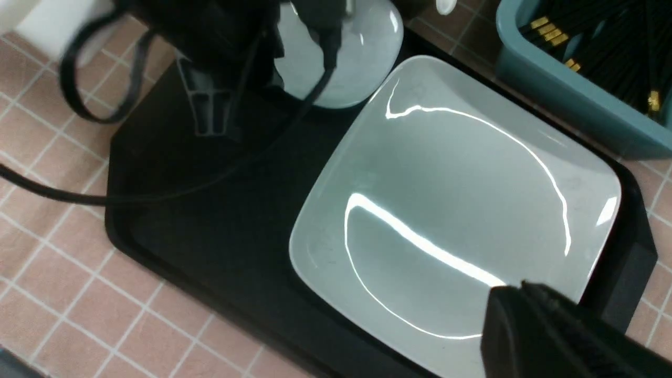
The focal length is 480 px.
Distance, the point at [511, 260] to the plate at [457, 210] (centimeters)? 6.5
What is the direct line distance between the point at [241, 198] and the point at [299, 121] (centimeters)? 8.6
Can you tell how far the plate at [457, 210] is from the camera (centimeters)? 42.9
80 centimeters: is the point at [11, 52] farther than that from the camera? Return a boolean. false
